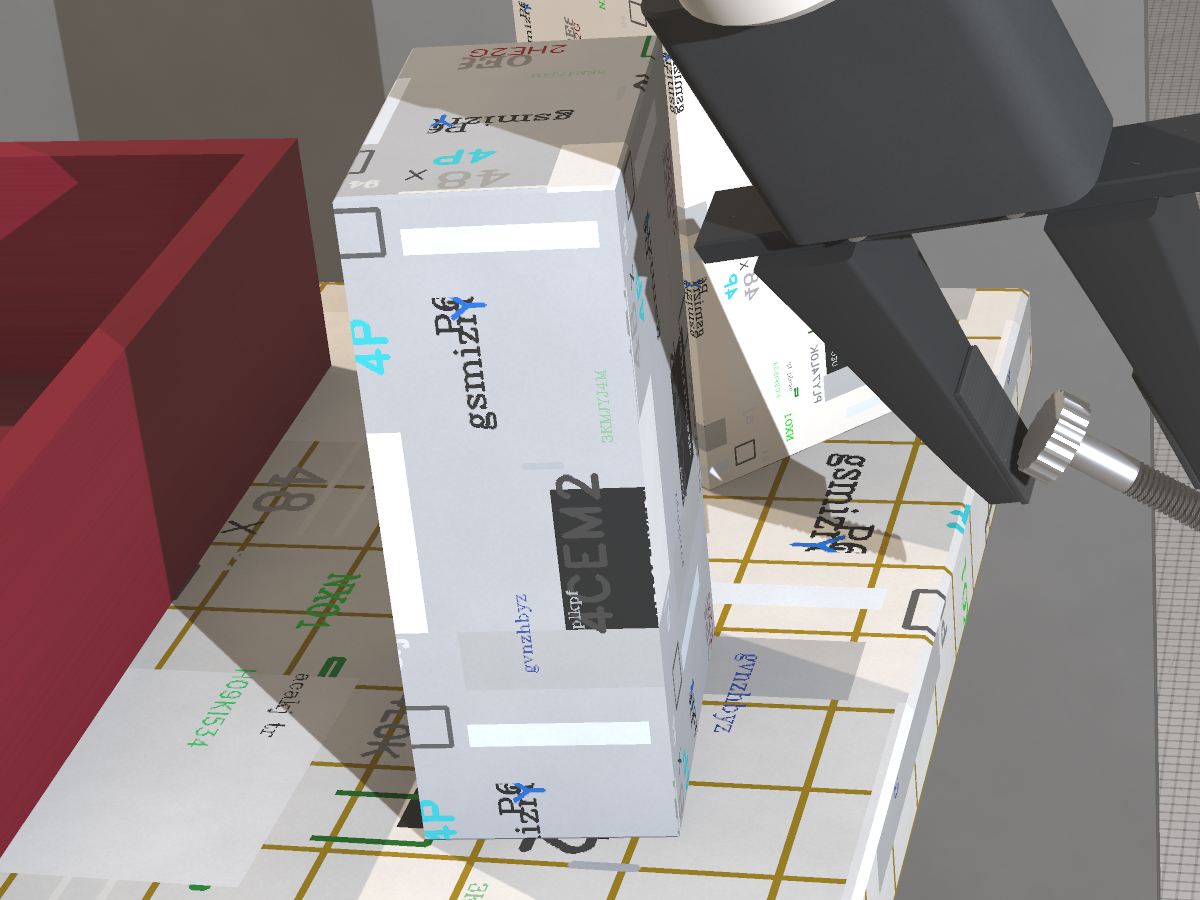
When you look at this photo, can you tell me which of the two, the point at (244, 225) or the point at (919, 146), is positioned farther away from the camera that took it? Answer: point at (244, 225)
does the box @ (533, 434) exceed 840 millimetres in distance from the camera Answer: Nope.
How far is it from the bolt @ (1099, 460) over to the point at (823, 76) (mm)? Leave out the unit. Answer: 124
